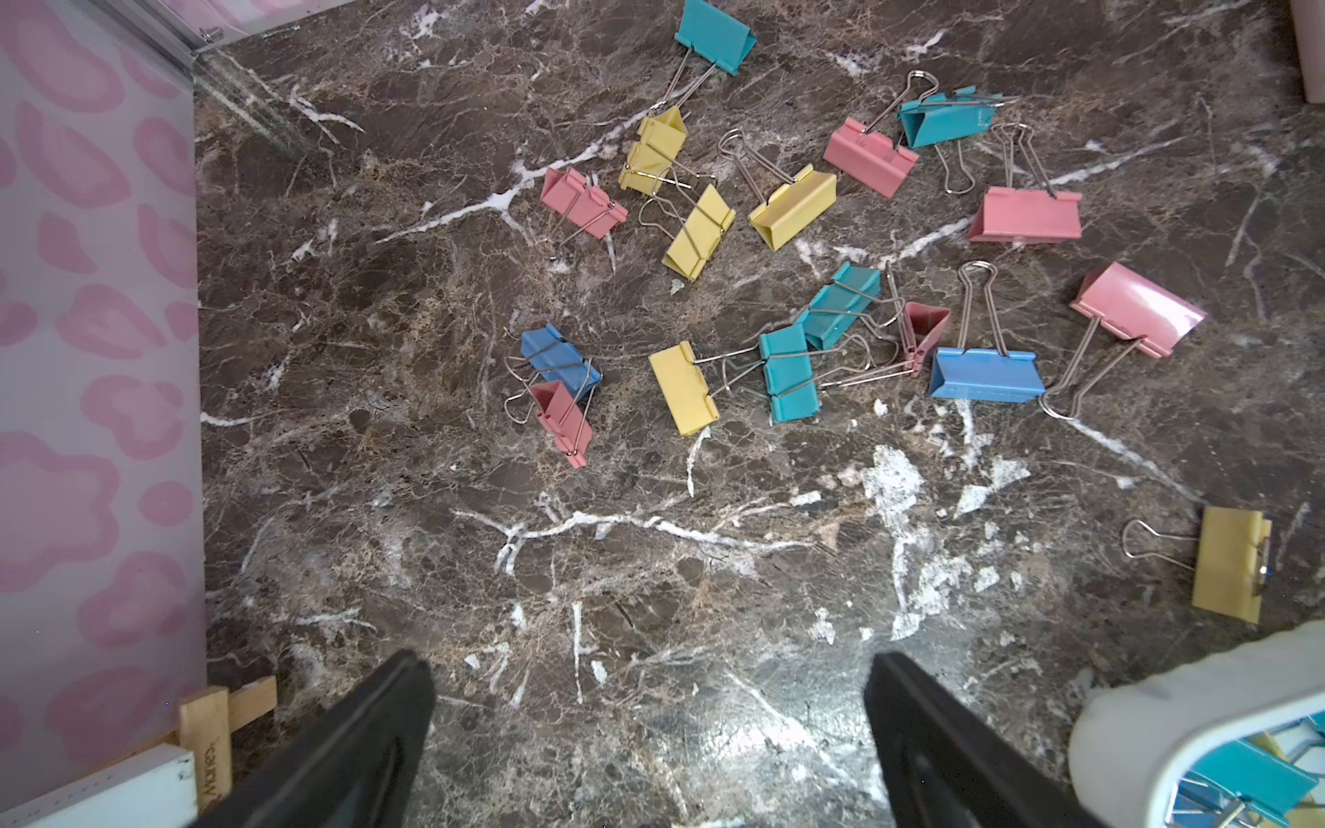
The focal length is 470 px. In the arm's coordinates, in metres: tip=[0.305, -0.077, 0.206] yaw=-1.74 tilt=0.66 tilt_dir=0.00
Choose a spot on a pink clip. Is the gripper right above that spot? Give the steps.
Pink clip: pixel (595, 214)
Where the gripper would land: (689, 561)
Error right in the picture: about -0.054 m
Error up in the picture: about 0.205 m
Picture right, in the arm's axes = (cos(yaw), sin(yaw)) = (cos(-1.74), sin(-1.74)) = (-0.168, -0.986)
Picture up, in the arm's axes = (-sin(yaw), cos(yaw)) = (0.986, -0.168)
Move = error right * picture right + error up * picture up = -0.054 * (-0.168, -0.986) + 0.205 * (0.986, -0.168) = (0.211, 0.019) m
New position = tip + move = (0.305, -0.077) + (0.211, 0.019) = (0.516, -0.058) m
Distance to move = sqrt(0.211^2 + 0.019^2) = 0.212 m
Lined up (within 0.02 m)? 0.212 >= 0.02, so no
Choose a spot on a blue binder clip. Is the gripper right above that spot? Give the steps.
Blue binder clip: pixel (987, 375)
Where the gripper would land: (689, 561)
Error right in the picture: about 0.169 m
Error up in the picture: about 0.098 m
Picture right, in the arm's axes = (cos(yaw), sin(yaw)) = (cos(-1.74), sin(-1.74)) = (-0.168, -0.986)
Picture up, in the arm's axes = (-sin(yaw), cos(yaw)) = (0.986, -0.168)
Move = error right * picture right + error up * picture up = 0.169 * (-0.168, -0.986) + 0.098 * (0.986, -0.168) = (0.068, -0.183) m
New position = tip + move = (0.305, -0.077) + (0.068, -0.183) = (0.373, -0.260) m
Distance to move = sqrt(0.068^2 + (-0.183)^2) = 0.195 m
Lined up (within 0.02 m)? 0.195 >= 0.02, so no
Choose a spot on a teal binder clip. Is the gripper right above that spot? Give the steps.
Teal binder clip: pixel (940, 119)
Where the gripper would land: (689, 561)
Error right in the picture: about 0.156 m
Error up in the picture: about 0.243 m
Picture right, in the arm's axes = (cos(yaw), sin(yaw)) = (cos(-1.74), sin(-1.74)) = (-0.168, -0.986)
Picture up, in the arm's axes = (-sin(yaw), cos(yaw)) = (0.986, -0.168)
Move = error right * picture right + error up * picture up = 0.156 * (-0.168, -0.986) + 0.243 * (0.986, -0.168) = (0.213, -0.195) m
New position = tip + move = (0.305, -0.077) + (0.213, -0.195) = (0.518, -0.272) m
Distance to move = sqrt(0.213^2 + (-0.195)^2) = 0.289 m
Lined up (within 0.02 m)? 0.289 >= 0.02, so no
